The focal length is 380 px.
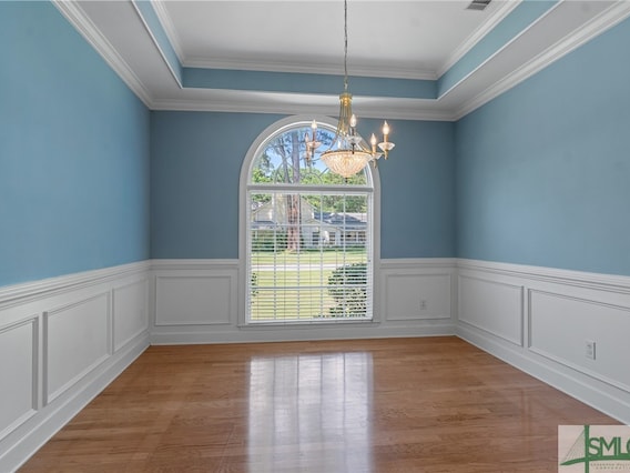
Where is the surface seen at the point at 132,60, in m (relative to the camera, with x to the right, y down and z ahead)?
(-1.55, -1.50, 3.24)

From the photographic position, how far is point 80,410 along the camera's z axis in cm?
268

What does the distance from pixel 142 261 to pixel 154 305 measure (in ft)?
1.92

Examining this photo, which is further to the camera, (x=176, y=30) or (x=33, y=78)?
(x=176, y=30)

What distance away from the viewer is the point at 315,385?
10.1 feet

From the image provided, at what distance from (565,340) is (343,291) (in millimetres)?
2308

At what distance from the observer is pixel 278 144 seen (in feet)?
14.9

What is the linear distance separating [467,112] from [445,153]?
54cm

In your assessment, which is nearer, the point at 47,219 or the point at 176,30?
the point at 47,219

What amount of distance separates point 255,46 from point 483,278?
132 inches

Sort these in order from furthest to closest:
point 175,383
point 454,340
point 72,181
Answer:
point 454,340, point 175,383, point 72,181

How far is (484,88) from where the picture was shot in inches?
152

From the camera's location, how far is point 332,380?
3204 millimetres

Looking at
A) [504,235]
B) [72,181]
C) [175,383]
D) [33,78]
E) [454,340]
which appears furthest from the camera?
[454,340]

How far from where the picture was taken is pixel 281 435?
7.65 ft

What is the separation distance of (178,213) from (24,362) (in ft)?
8.00

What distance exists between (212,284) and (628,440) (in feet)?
12.4

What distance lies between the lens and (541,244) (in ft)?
10.7

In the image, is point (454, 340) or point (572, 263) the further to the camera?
point (454, 340)

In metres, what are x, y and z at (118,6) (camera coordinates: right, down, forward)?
(-1.28, -1.50, 2.47)

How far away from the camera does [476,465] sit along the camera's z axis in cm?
203

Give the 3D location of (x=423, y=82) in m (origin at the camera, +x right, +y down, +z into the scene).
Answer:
(1.21, -1.71, 4.21)

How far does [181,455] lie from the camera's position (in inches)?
84.2
